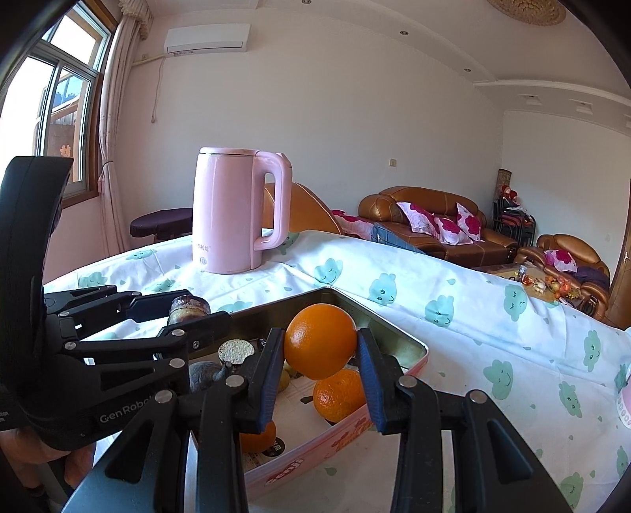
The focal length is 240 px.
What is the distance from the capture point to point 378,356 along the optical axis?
88 mm

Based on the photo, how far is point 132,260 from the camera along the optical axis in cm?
35.4

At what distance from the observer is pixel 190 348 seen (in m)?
0.12

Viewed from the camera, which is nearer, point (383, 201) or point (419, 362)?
point (419, 362)

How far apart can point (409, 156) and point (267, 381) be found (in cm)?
297.5

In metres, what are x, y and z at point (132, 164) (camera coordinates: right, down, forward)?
(-1.688, -0.972, 1.553)

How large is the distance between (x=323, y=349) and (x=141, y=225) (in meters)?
1.82

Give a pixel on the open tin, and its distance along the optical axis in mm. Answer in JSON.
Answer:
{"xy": [414, 343], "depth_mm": 205}

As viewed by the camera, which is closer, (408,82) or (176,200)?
(176,200)

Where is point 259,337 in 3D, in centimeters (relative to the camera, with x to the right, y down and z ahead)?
(-6.5, 7.1, 25.3)

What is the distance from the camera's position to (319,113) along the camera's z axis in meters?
1.98

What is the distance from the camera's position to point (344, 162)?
227.0 centimetres

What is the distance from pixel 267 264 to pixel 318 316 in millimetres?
347

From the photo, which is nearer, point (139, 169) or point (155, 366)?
point (155, 366)

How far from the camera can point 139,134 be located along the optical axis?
57.85 inches

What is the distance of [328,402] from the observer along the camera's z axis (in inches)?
6.31

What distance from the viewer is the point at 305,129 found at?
6.589 feet

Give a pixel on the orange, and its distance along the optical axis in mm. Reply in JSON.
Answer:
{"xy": [320, 340], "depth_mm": 105}

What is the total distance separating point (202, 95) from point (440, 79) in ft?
9.59
